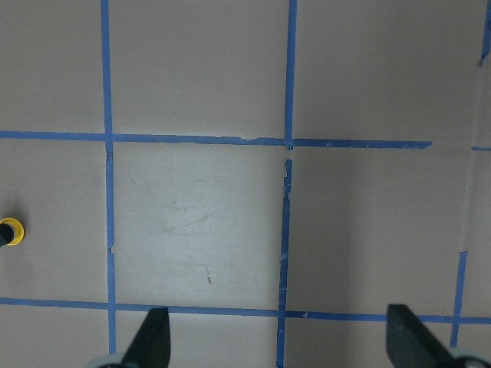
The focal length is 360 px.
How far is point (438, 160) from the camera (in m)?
0.47
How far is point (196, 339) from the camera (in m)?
0.51
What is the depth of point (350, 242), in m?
0.48
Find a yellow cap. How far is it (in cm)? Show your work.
Pixel: (12, 222)
Edges: (9, 218), (17, 243)
Size in the image = √((17 - 9)² + (243 - 218)²) = 26 px
True size ≈ 3.7 cm
Depth = focal length × true size / size in the image = 360 × 3.7 / 26 = 51.2 cm
